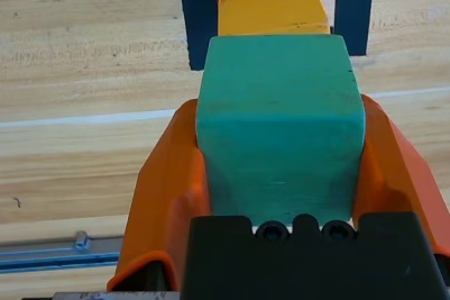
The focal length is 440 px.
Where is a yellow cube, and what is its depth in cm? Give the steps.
Pixel: (287, 9)
Endpoints: (218, 10), (322, 8)
Size in the image = √((322 - 218)² + (10 - 8)²) = 104 px
Actual size ≈ 4.1 cm
Depth = focal length × actual size / size in the image = 440 × 4.1 / 104 = 17.3 cm
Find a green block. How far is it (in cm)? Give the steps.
Pixel: (279, 110)
Endpoints: (196, 130), (364, 130)
Size in the image = 364 - 196 = 168 px
Actual size ≈ 4.1 cm
Depth = focal length × actual size / size in the image = 440 × 4.1 / 168 = 10.7 cm
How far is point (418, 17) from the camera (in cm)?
24.5
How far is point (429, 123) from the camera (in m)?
0.29
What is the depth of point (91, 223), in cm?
32.7
